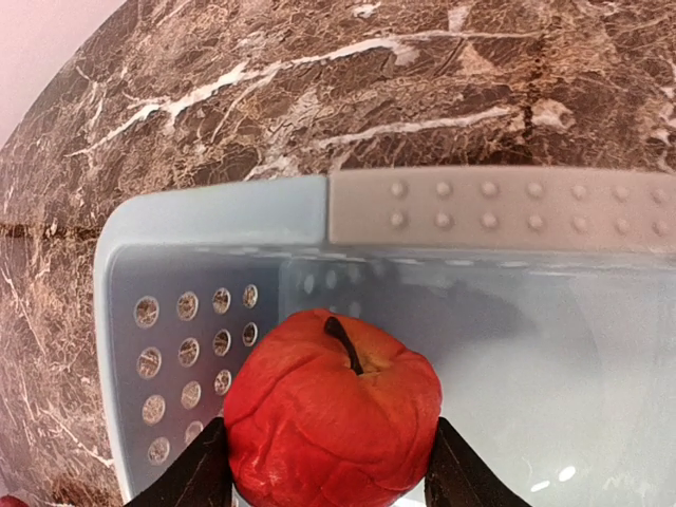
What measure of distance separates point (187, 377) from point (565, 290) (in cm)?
12.8

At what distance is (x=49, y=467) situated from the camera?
0.967 feet

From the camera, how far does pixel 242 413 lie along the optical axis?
77 mm

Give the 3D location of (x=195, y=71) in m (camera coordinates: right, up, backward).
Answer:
(-0.075, 0.104, -0.178)

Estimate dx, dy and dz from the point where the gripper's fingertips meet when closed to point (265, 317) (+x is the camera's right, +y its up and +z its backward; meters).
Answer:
(-0.024, 0.028, -0.043)

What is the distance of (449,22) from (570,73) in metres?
0.05

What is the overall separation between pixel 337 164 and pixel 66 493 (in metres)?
0.46

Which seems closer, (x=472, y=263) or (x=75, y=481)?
(x=472, y=263)

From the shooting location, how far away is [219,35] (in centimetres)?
17.2

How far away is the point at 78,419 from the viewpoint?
241 millimetres

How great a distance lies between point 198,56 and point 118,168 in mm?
89

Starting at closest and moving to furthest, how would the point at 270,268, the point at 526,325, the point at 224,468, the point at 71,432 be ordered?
the point at 224,468 → the point at 526,325 → the point at 270,268 → the point at 71,432

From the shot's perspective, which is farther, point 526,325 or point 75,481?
point 75,481

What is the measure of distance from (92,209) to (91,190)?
14 mm

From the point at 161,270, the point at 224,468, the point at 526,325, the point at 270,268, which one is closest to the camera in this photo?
the point at 224,468

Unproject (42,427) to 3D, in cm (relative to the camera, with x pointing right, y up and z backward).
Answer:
(-32.1, -19.4, -28.6)

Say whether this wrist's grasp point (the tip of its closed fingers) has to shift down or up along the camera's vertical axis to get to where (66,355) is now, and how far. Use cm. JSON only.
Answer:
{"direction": "down", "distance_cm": 3.4}

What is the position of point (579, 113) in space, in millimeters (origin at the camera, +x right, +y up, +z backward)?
(93, 52, -105)

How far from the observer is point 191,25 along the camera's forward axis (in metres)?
0.18

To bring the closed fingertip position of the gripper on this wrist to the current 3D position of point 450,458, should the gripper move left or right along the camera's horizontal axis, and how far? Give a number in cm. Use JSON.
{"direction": "right", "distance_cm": 2.7}

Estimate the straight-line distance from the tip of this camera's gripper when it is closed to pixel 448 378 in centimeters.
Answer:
5.3

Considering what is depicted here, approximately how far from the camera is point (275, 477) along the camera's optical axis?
70mm

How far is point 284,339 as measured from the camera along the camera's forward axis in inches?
3.54

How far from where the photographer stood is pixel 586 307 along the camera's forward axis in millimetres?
103

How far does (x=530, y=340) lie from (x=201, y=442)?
0.11 m

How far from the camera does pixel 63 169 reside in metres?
0.24

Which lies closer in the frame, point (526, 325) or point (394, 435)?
point (394, 435)
